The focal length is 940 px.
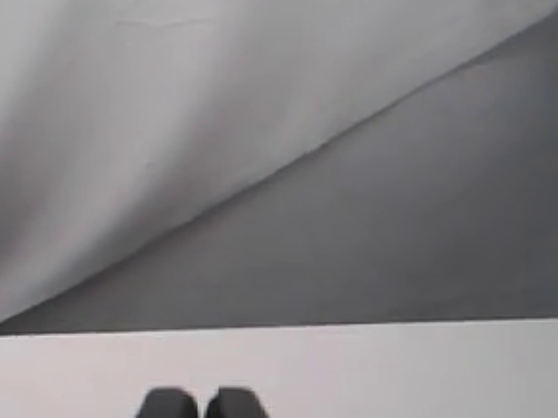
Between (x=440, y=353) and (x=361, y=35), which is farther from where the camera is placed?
(x=361, y=35)

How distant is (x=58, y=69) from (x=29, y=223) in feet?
0.627

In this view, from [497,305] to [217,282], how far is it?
0.948 ft

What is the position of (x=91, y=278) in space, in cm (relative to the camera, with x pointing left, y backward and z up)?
(21.2, -105.3, -7.9)

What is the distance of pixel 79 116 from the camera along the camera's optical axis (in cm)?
97.5

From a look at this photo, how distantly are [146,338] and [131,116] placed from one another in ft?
0.970

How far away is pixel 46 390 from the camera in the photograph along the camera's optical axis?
2.264ft

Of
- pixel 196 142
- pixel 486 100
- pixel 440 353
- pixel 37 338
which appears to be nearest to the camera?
pixel 440 353

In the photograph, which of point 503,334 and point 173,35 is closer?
point 503,334

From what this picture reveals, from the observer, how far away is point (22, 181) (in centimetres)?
102.2

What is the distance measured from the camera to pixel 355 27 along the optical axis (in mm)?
878

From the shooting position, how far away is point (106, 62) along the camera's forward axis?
944 mm

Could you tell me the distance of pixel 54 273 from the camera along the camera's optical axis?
41.72 inches

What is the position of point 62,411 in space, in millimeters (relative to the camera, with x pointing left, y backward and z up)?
(153, -656, -144)

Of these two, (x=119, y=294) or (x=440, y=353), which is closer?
(x=440, y=353)

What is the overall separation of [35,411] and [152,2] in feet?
1.393

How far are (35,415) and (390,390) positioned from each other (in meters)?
0.249

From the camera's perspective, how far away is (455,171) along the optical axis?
913 millimetres

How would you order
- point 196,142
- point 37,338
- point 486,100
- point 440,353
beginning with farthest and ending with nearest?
1. point 196,142
2. point 486,100
3. point 37,338
4. point 440,353

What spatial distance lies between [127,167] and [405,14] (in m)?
0.321

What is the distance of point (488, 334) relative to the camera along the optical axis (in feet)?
2.166

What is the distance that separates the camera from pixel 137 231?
1014mm

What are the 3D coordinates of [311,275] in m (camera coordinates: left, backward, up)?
(-0.034, -0.995, -0.069)
